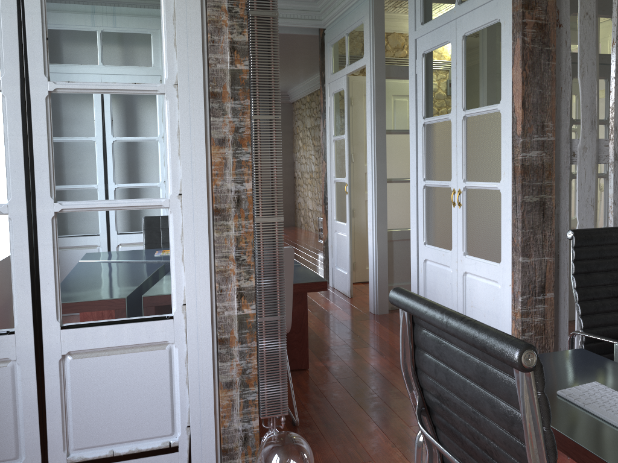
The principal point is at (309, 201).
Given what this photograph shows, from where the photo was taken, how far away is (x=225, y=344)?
2.10m

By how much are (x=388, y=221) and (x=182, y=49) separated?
3098mm

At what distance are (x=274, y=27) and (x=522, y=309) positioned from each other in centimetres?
160

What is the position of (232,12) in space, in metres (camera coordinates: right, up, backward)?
(-0.29, 0.72, -2.04)

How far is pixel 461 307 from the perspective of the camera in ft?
10.9

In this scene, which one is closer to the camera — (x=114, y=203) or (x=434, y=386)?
(x=434, y=386)

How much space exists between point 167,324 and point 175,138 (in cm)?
71

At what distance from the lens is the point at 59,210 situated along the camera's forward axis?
6.32ft

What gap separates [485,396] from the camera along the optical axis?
0.91 m

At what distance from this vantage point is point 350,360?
3564 millimetres

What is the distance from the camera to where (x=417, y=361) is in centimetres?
114

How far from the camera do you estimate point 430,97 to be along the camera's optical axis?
365cm

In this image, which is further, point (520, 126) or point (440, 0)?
point (440, 0)

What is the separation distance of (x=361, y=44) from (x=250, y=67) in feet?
9.63

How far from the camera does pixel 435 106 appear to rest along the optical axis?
358 centimetres

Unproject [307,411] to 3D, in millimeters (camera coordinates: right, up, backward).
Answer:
(-8, -1113, -2832)

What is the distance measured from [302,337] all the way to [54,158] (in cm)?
200

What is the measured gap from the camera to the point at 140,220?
2020 mm

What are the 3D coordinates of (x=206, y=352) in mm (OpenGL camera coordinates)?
(-402, -590, -2088)

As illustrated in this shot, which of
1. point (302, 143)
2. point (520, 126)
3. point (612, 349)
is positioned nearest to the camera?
point (612, 349)

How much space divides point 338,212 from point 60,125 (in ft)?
12.6

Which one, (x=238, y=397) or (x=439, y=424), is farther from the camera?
(x=238, y=397)

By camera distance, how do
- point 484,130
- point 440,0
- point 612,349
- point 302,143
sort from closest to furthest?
point 612,349 → point 484,130 → point 440,0 → point 302,143
